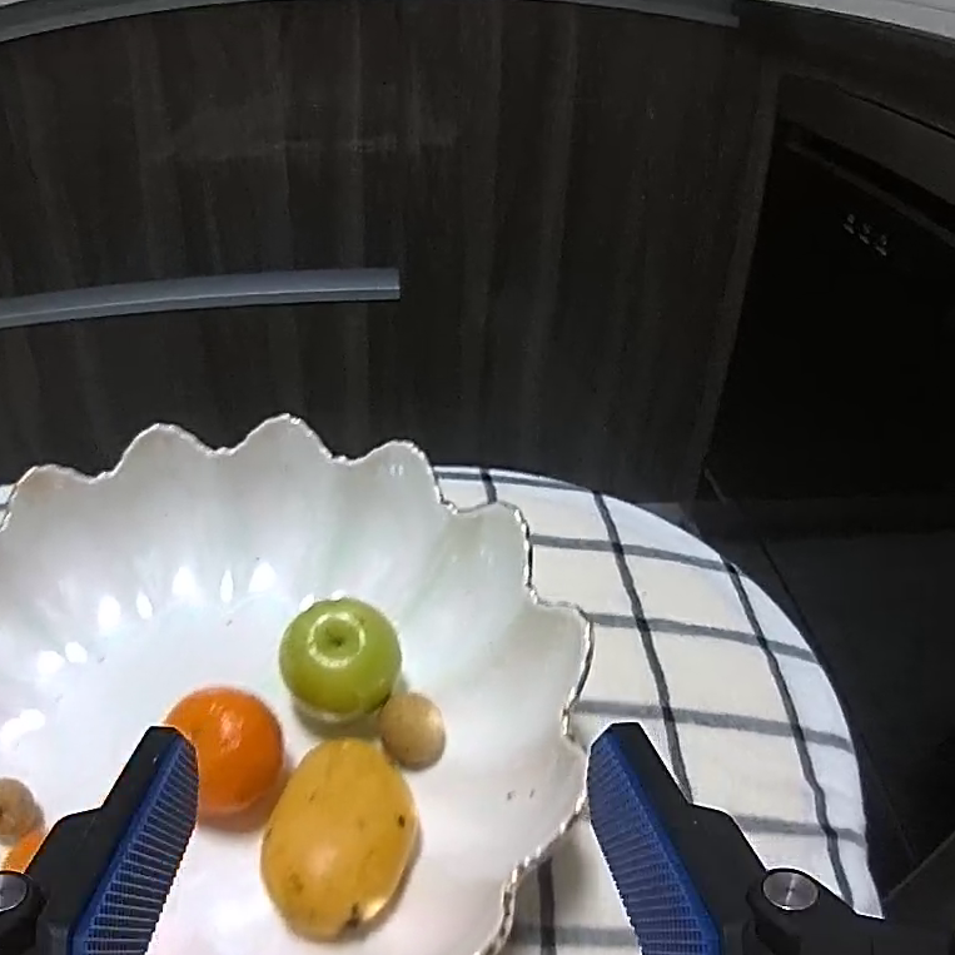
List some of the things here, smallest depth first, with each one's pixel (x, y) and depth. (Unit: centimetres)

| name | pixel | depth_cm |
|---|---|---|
| orange fruit | [235, 739] | 25.9 |
| small brown longan | [411, 729] | 28.1 |
| green apple | [341, 658] | 28.4 |

